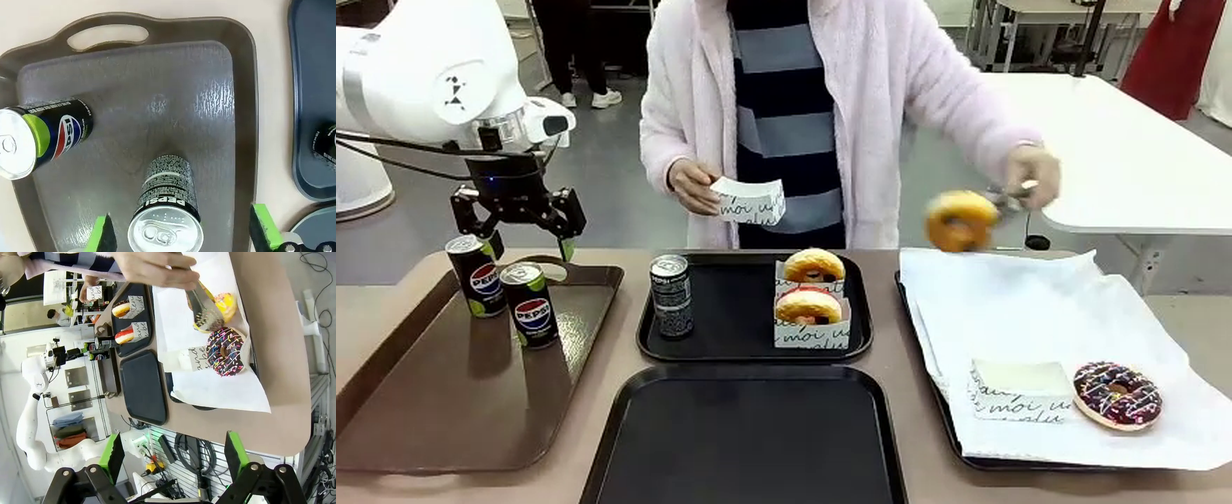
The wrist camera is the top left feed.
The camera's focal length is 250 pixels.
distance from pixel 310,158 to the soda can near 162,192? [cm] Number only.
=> 21.3
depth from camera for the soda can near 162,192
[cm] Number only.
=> 18.1
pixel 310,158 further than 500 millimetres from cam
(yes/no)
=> no
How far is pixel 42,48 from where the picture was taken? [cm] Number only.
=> 23.8
